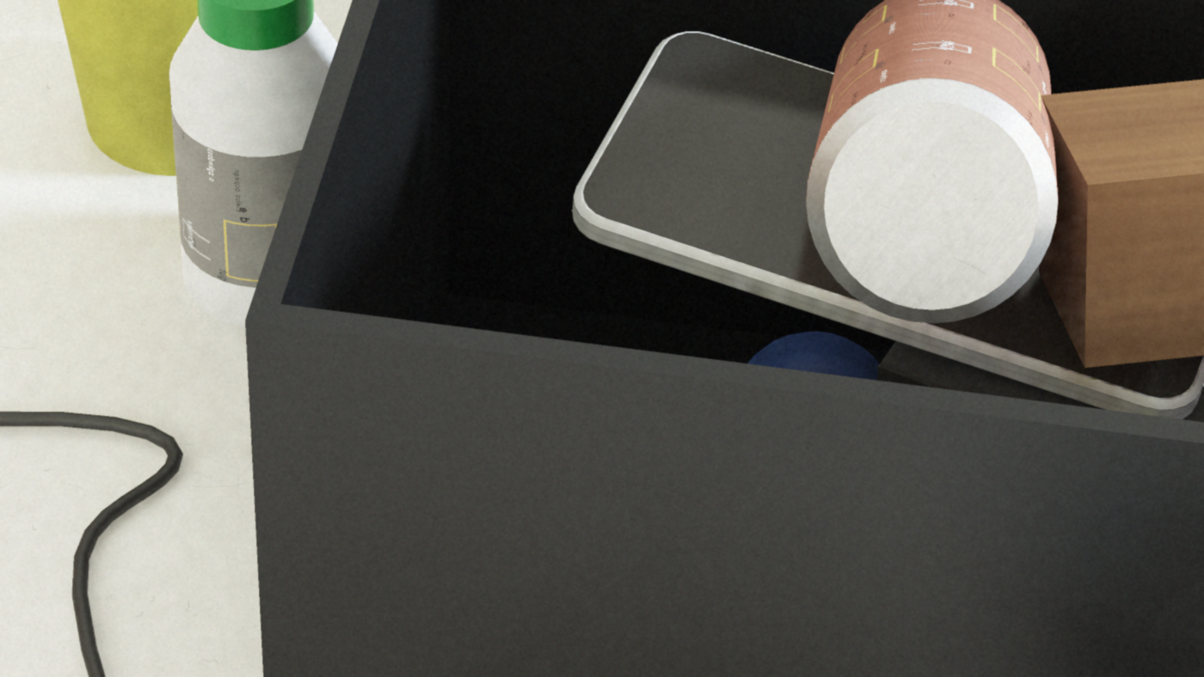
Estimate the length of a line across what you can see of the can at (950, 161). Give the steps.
Real span: about 5.1 cm
Opposite edges: (813, 161), (1054, 161)
Apparent span = 1054 - 813 = 241 px
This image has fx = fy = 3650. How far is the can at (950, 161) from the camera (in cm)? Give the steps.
Distance = focal length * real span / apparent span = 3650 * 5.1 / 241 = 77.2 cm
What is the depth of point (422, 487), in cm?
76.8
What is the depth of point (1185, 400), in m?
0.820
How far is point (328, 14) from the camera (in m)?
1.089
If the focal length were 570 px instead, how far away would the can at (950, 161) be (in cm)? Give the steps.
Distance = focal length * real span / apparent span = 570 * 5.1 / 241 = 12.1 cm
